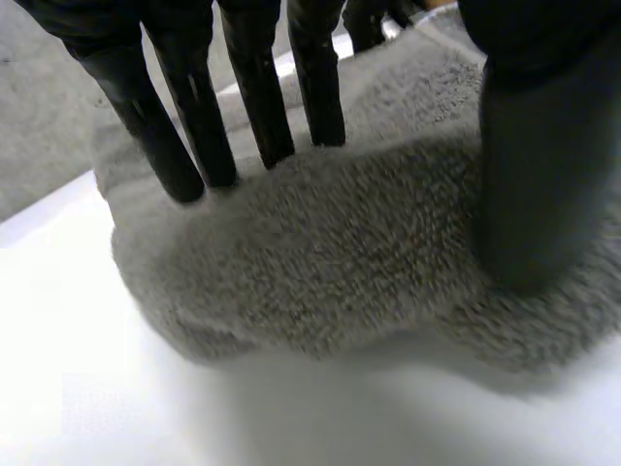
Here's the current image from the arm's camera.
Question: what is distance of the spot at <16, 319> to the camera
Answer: Maybe 24.7 centimeters.

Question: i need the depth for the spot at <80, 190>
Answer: Approximately 49.2 centimeters.

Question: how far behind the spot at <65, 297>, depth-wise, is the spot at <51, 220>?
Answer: That's about 15.8 centimeters.

